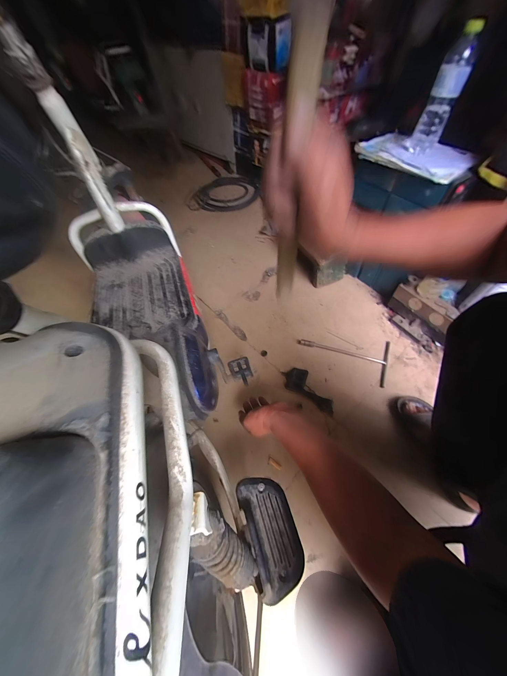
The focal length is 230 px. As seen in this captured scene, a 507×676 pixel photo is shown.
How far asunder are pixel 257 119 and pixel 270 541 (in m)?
1.74

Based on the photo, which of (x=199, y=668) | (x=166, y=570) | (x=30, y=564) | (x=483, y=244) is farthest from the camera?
(x=483, y=244)

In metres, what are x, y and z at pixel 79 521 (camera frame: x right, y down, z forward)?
(-0.087, 0.092, 0.116)

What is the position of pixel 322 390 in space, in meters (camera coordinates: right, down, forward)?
(0.219, 0.167, 0.737)

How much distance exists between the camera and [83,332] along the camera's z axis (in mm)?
205

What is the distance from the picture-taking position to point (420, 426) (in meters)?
0.63

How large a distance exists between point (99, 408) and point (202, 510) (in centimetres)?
13.8

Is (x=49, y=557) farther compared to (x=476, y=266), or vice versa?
(x=476, y=266)

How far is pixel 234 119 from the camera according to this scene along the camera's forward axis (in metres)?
1.44

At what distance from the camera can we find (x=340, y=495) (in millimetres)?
322

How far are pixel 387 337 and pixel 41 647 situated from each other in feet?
3.14

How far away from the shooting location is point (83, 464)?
0.432ft

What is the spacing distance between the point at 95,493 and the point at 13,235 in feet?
0.44

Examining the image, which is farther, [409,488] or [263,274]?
[263,274]

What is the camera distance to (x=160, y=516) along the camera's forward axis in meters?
0.25

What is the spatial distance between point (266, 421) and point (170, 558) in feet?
0.99

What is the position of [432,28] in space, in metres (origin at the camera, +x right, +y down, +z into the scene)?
(0.868, -1.502, 1.121)

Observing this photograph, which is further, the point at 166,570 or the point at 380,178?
the point at 380,178

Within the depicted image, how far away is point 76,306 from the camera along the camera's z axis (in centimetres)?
104.1

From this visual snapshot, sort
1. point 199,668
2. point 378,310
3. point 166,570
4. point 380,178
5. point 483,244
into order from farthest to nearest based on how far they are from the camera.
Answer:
point 378,310
point 380,178
point 483,244
point 199,668
point 166,570

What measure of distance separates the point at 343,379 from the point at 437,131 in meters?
0.76

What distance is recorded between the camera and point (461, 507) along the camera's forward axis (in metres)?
0.56

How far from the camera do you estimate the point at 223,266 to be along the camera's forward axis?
109.6 centimetres
